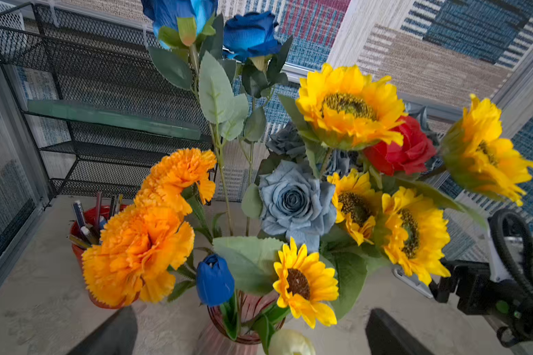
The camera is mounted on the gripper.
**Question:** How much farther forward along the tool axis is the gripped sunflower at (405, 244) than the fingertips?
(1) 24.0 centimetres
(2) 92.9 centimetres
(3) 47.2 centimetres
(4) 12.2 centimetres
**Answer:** (4) 12.2 centimetres

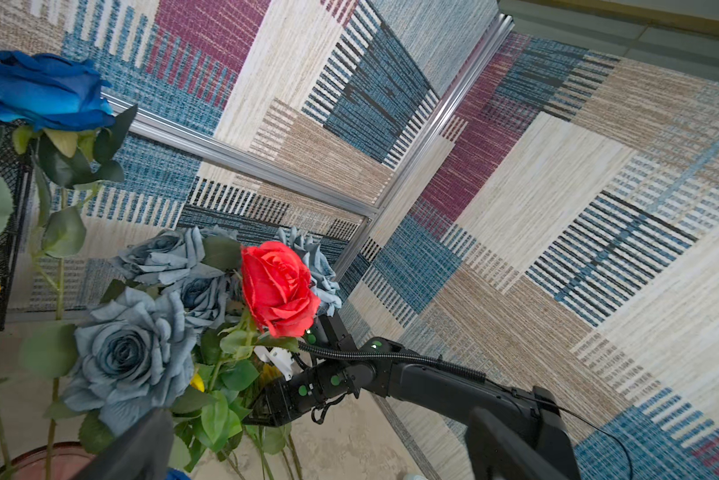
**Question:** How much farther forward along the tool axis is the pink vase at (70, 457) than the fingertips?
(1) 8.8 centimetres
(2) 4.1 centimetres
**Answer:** (1) 8.8 centimetres

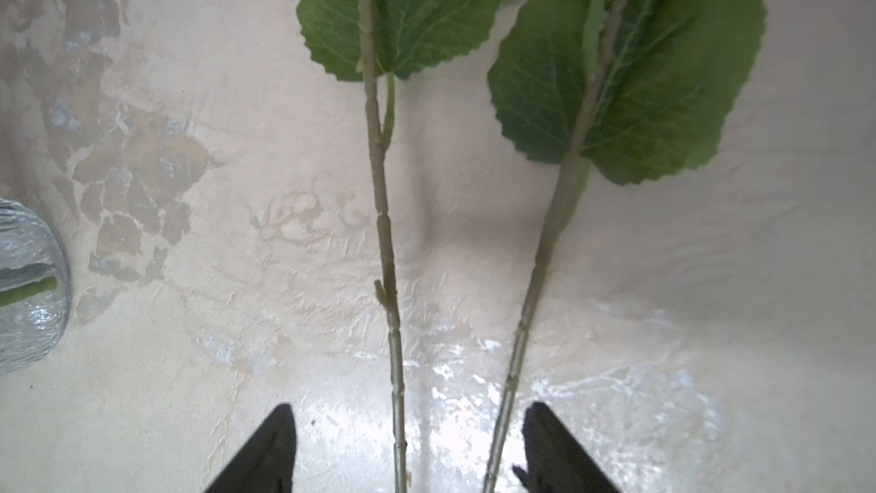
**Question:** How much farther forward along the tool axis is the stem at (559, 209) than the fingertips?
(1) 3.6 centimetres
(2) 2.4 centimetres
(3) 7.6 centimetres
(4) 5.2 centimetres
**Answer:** (4) 5.2 centimetres

